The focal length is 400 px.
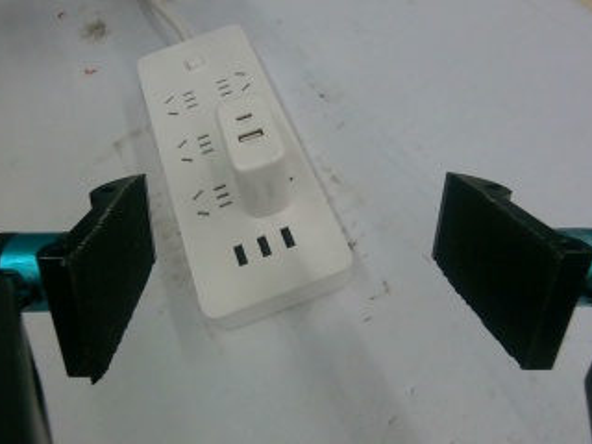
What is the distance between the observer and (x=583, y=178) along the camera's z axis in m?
0.261

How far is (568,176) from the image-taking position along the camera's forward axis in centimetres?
26.2

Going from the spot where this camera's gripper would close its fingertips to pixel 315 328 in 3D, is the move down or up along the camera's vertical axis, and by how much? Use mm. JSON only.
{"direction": "down", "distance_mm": 54}

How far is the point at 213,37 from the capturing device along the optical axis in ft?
0.988

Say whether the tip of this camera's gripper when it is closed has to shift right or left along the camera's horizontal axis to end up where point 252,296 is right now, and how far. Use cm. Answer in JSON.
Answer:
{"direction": "left", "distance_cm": 2.2}

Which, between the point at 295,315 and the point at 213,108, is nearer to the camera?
the point at 295,315

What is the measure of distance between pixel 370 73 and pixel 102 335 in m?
0.287

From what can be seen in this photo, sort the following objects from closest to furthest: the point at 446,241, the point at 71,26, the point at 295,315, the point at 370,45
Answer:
1. the point at 446,241
2. the point at 295,315
3. the point at 370,45
4. the point at 71,26

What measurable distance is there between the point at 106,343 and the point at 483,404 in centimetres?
19.7

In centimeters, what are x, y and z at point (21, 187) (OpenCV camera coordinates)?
(-21.2, -2.6, 29.1)

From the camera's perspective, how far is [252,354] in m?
0.227

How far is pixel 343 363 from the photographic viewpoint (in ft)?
0.728

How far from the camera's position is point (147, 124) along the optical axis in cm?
30.8

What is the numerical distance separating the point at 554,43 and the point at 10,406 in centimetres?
38.0

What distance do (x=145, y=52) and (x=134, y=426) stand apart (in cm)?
29.7

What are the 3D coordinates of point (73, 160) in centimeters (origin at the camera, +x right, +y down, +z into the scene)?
(-17.4, -4.8, 29.8)

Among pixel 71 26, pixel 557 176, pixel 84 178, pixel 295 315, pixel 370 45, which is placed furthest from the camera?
pixel 71 26

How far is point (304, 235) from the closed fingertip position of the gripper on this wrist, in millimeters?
112

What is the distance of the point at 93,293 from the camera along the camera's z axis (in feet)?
0.251

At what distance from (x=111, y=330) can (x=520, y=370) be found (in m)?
0.210

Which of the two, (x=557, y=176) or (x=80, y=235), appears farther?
(x=557, y=176)

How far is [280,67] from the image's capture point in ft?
1.061

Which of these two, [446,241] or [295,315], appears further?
[295,315]

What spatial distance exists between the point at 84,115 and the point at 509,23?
34.7 cm

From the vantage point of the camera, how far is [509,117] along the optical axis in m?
0.285

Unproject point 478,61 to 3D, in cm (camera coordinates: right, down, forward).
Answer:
(13.4, -11.9, 31.0)

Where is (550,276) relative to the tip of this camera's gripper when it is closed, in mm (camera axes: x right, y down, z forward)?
(48, 4, -34)
